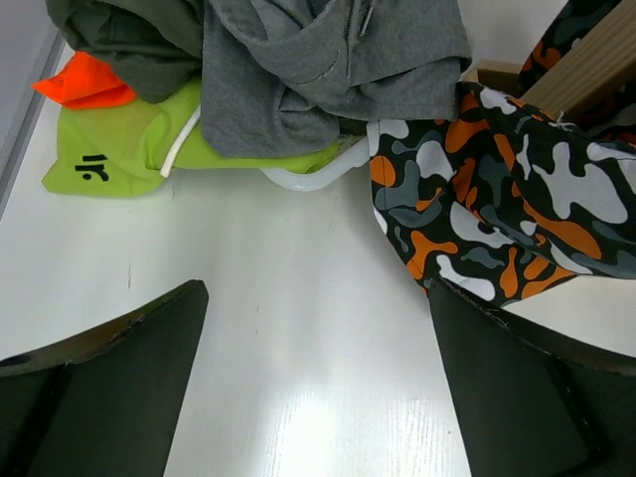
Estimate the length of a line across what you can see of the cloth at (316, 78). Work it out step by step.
Actual size ≈ 17.9 cm
Opposite edges: (203, 78), (458, 78)
Size in the image = 458 - 203 = 255 px
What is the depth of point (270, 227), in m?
0.387
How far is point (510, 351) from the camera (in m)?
0.086
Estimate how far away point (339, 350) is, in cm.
36.3
